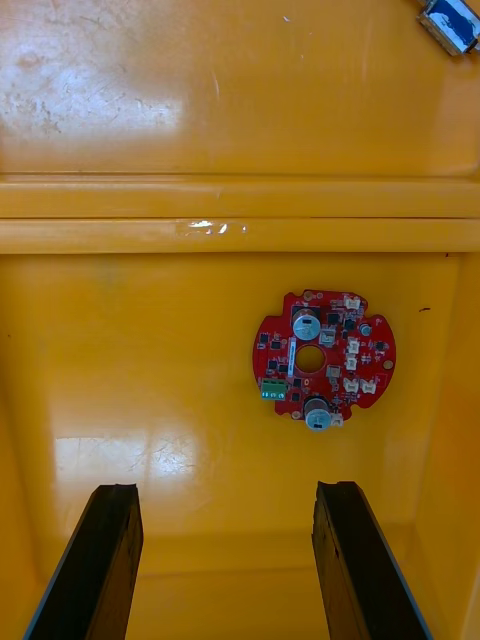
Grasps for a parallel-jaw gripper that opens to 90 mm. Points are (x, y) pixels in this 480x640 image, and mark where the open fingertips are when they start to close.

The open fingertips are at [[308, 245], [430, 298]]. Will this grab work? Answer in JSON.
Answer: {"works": false, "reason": "misses"}

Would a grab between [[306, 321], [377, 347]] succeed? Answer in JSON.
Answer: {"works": false, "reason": "too_narrow"}

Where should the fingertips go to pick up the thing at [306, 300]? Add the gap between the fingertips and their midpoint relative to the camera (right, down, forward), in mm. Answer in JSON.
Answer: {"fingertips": [[279, 311], [401, 356]], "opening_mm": 90, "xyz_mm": [73, 16, 256]}

